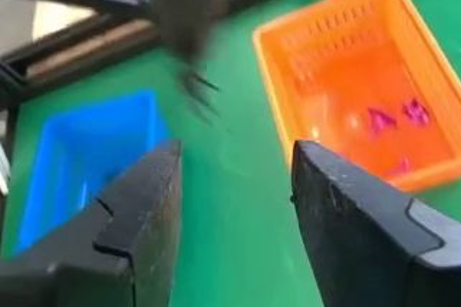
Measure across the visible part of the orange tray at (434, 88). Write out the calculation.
Actual size ≈ 11.3 cm
Edges: (278, 135), (448, 65)
Apparent size = √((448 − 278)² + (135 − 65)²) = 184 px
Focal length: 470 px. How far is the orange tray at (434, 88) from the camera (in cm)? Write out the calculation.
Distance = focal length × actual size / apparent size = 470 × 11.3 / 184 = 28.9 cm
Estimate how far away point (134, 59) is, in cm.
49.7
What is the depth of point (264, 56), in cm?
34.3
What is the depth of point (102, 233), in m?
0.064
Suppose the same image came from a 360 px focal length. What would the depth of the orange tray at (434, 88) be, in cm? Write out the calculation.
Distance = focal length × actual size / apparent size = 360 × 11.3 / 184 = 22.1 cm
